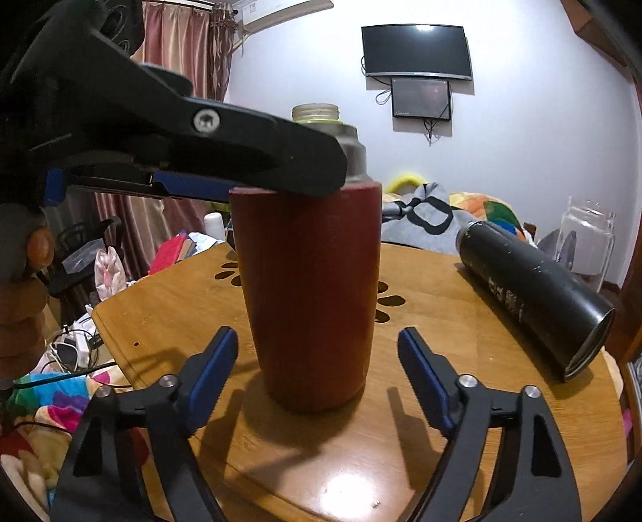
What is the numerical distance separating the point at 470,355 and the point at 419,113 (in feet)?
5.464

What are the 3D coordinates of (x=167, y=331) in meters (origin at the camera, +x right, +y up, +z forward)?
(-0.123, -0.054, 0.175)

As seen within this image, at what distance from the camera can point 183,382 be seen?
7.0cm

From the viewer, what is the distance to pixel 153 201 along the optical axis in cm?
143.9

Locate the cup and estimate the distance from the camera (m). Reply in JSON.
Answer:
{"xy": [309, 289], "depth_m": 0.083}

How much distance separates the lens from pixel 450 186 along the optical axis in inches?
58.38

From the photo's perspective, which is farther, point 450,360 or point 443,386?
point 450,360

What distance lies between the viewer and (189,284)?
252mm

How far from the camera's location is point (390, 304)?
208 millimetres

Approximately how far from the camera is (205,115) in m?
0.039

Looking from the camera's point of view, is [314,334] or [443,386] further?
[314,334]

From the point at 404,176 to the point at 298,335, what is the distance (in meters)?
1.775

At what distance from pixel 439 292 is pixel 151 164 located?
0.242 metres

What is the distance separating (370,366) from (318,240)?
0.103 m

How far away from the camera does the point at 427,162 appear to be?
1.485 metres

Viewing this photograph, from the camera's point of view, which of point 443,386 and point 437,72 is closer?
point 443,386

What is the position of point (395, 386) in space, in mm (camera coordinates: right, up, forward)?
(47, -69, 127)

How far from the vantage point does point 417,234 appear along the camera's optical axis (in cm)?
45.0
